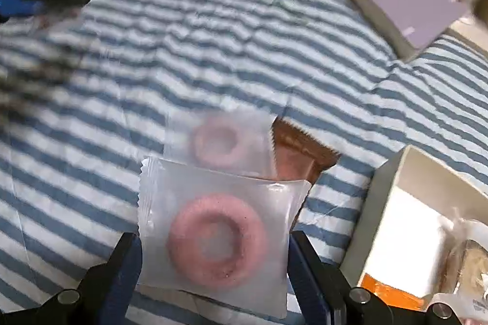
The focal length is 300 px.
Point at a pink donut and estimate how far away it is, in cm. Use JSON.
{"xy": [199, 216], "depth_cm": 12.7}
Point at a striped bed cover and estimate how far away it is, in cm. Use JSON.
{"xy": [14, 191], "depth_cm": 19.2}
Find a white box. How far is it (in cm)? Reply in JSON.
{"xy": [398, 233], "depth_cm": 19.9}
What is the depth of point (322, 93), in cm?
24.0
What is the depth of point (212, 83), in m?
0.237
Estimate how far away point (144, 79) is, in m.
0.237
